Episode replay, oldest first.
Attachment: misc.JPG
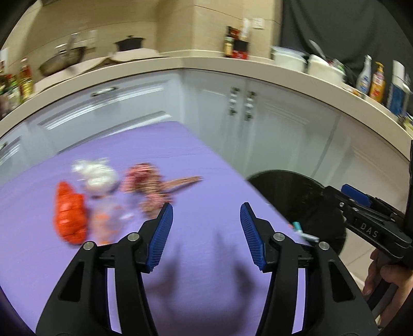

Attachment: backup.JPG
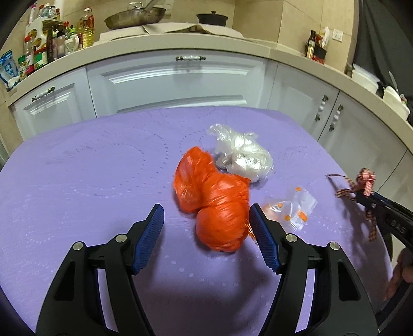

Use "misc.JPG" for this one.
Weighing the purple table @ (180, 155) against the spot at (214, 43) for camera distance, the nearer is the purple table @ (180, 155).
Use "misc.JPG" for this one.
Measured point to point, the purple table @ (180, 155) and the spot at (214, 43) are 36.7 inches apart.
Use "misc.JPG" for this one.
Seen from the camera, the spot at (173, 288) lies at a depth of 4.7 inches.
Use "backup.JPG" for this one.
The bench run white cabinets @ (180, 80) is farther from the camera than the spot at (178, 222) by 16.4 inches.
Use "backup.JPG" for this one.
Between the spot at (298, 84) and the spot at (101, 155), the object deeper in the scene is the spot at (298, 84).
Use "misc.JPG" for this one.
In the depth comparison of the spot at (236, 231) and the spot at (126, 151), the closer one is the spot at (236, 231).
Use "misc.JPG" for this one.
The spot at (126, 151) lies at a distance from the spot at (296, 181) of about 16.6 inches.
